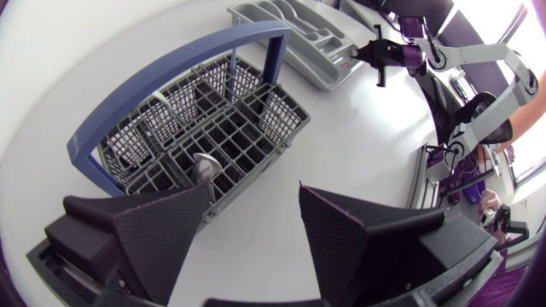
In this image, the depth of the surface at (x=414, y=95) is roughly 0.56 meters.
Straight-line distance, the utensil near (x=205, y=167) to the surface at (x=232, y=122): 0.07 meters.
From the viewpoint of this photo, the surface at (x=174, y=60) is 0.10 meters away.
